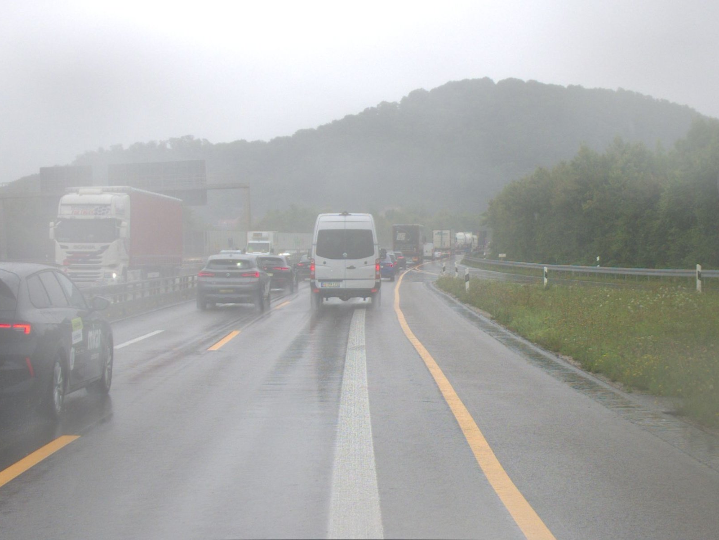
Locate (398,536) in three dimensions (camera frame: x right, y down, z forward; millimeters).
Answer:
(217, 1458, 8496)

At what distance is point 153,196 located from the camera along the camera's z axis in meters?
61.0

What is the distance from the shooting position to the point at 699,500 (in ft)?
32.2

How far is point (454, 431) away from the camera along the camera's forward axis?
44.3 ft

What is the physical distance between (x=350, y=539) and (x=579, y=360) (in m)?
16.3

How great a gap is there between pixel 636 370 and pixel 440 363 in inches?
124

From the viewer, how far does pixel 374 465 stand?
11.2 meters

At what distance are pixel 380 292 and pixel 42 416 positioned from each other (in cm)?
2907

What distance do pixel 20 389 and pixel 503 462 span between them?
4.14 m

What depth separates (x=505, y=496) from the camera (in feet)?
32.5

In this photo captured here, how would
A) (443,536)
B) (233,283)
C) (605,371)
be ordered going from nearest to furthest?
(443,536) < (605,371) < (233,283)

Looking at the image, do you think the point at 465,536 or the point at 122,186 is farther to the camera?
the point at 122,186

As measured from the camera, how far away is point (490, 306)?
44.6m

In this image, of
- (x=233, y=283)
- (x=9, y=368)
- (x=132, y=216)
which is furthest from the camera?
(x=132, y=216)

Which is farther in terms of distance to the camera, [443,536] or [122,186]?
[122,186]

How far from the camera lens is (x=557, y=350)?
26.4 meters

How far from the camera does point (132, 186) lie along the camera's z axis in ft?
198

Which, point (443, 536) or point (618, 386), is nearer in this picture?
point (443, 536)

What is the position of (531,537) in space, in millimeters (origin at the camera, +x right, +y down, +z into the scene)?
(948, 1457, 8482)

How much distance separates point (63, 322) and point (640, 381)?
26.5 feet

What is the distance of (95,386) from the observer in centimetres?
1295

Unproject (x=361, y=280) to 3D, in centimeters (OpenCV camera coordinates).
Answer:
(5, 27, 4170)

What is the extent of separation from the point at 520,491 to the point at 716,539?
1.89m
